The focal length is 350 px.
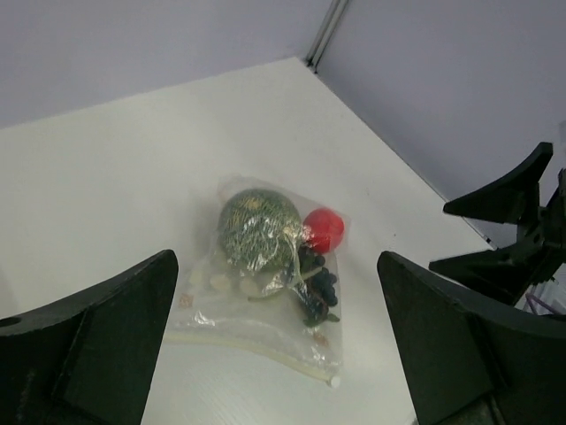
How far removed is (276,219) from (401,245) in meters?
0.325

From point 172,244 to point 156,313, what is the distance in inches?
15.74

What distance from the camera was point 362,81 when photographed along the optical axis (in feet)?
2.910

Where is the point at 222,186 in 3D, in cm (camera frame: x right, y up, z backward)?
(-10.6, 5.0, -59.3)

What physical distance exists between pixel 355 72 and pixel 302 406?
77.7 centimetres

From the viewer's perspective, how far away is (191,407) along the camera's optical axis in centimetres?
40.4

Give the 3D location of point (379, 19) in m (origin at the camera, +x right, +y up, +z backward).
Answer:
(0.220, 0.454, -0.789)

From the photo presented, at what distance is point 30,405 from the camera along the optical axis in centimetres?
6.5

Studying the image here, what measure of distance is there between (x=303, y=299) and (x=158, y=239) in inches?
9.03

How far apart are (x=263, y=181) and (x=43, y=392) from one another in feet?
1.886

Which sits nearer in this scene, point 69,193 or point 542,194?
point 69,193

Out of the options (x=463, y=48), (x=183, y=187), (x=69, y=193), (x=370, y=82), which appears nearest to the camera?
(x=69, y=193)

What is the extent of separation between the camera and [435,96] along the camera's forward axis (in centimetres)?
78.1

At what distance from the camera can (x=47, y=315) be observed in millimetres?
78

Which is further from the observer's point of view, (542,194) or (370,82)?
(370,82)

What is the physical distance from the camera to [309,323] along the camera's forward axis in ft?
1.682

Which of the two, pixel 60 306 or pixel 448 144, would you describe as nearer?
pixel 60 306

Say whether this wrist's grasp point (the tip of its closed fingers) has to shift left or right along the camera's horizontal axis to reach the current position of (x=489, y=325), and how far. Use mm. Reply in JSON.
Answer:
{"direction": "right", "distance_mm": 46}

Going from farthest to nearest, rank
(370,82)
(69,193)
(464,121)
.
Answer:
(370,82), (464,121), (69,193)

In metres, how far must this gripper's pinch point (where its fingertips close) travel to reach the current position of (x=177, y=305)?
0.358

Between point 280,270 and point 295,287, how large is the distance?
41mm

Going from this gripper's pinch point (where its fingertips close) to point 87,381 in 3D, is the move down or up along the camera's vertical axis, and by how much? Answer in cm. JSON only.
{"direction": "down", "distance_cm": 2.0}

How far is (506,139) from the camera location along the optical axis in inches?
28.45

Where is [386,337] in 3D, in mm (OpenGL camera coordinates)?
(162, -195, -548)

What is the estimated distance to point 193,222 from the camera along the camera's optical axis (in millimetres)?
538

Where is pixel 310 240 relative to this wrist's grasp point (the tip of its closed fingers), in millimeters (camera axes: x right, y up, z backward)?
(41, -17, -361)

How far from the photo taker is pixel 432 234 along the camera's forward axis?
0.718m
